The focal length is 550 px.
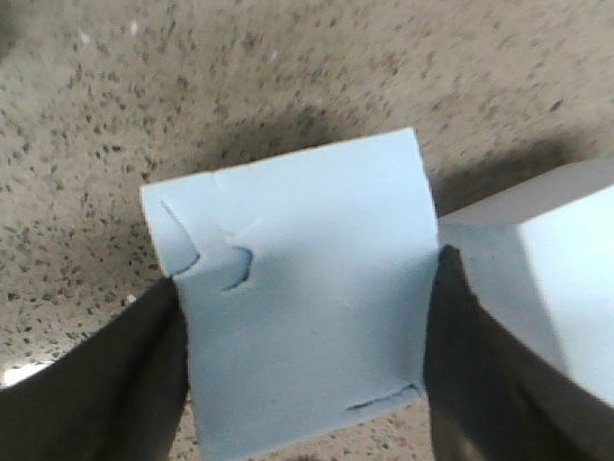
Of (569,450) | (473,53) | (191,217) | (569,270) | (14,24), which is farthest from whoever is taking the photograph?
(473,53)

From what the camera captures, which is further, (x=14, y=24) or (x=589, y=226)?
(x=14, y=24)

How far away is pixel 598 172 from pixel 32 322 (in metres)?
0.181

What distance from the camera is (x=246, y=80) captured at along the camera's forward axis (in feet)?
0.611

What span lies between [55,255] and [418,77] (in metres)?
0.137

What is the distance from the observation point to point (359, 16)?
0.628ft

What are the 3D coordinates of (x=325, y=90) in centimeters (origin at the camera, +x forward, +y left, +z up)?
(19.0, -0.6, 4.9)

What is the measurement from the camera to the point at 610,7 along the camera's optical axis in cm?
20.6

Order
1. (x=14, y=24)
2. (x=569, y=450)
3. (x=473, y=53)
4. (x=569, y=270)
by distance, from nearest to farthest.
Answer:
(x=569, y=450) < (x=569, y=270) < (x=14, y=24) < (x=473, y=53)

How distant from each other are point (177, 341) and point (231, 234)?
2.3 centimetres

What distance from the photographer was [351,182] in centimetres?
11.8

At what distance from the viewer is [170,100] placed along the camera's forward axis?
0.599ft

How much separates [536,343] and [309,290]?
0.237ft

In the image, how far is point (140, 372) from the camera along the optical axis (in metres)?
0.090

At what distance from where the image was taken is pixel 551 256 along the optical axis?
14.1 centimetres

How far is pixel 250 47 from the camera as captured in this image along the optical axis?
0.610 feet

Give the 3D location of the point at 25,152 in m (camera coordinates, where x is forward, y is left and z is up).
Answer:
(0.176, 0.089, 0.025)

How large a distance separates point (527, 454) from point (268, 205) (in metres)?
0.065

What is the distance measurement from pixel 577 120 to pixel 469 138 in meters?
0.044

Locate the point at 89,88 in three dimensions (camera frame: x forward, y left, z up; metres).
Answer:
(0.179, 0.070, 0.046)

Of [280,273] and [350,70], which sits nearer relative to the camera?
[280,273]

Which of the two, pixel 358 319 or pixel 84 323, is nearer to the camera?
pixel 358 319

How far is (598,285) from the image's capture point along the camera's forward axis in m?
0.143
